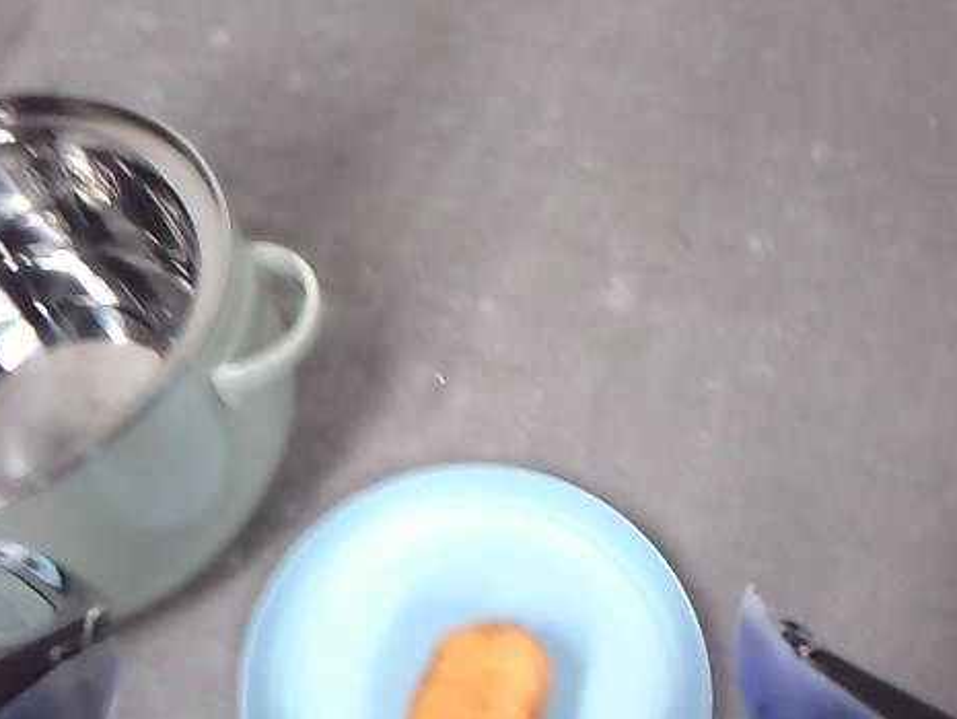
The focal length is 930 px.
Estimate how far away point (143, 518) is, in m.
0.382
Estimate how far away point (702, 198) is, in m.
0.554
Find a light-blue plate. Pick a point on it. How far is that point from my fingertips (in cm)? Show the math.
Where the fingertips would meet: at (431, 635), depth ≈ 13.4 cm
Light-blue plate: at (437, 551), depth ≈ 44.5 cm
Ahead = object depth - fingertip depth = 44.5 - 13.4 = 31.1 cm
Right of the fingertips ≈ 0.3 cm
Down from the fingertips ≈ 1.9 cm
Straight-line distance = √(ahead² + right² + down²) = √(31.1² + 0.3² + 1.9²) = 31.2 cm
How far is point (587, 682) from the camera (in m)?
0.409
